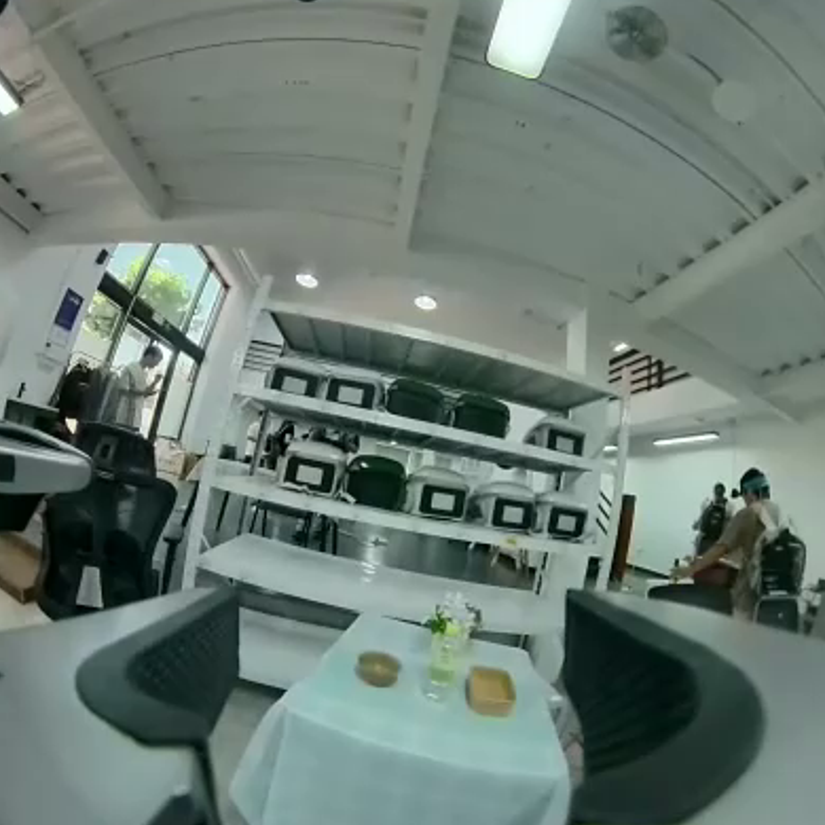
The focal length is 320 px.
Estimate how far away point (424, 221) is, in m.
1.882
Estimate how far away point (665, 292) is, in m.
1.736
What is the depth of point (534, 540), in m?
1.337
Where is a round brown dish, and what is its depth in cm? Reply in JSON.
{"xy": [381, 669], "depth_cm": 70.6}
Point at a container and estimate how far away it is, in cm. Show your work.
Pixel: (474, 413)
Edges: (452, 407), (507, 421)
Apparent span = √((507 - 452)² + (421 - 407)²) = 57 px
Actual span ≈ 28.8 cm
Depth = focal length × actual span / apparent span = 320 × 28.8 / 57 = 161.7 cm
